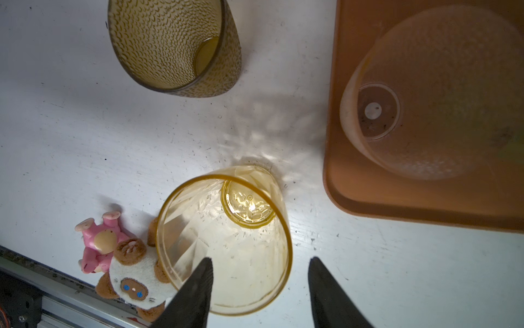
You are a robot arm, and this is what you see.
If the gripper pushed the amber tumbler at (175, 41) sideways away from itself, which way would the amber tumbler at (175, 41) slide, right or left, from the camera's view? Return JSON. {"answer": "left"}
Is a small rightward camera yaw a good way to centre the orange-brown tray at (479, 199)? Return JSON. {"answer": "yes"}
